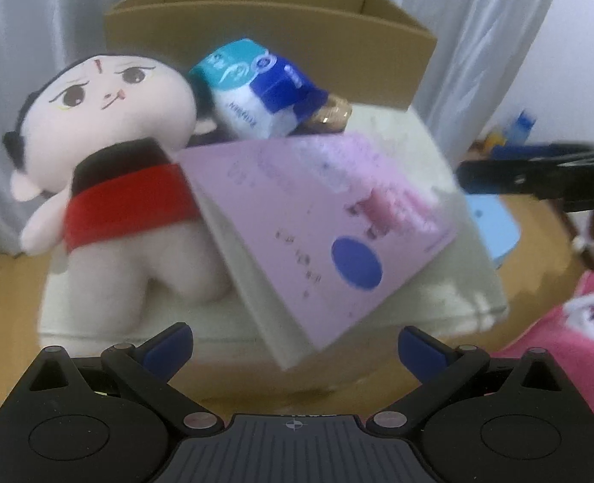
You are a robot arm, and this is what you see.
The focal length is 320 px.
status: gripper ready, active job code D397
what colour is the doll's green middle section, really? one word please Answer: red
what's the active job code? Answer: it's D397
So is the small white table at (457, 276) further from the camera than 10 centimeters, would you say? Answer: yes
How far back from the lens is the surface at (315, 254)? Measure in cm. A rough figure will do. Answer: 18 centimeters
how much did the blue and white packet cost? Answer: i can't tell its price from the photo.
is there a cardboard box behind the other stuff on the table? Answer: yes, there's a brown cardboard box at the back.
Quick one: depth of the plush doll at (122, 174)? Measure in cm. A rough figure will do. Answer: 17 centimeters
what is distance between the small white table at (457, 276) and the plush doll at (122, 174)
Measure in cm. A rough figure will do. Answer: 25 centimeters
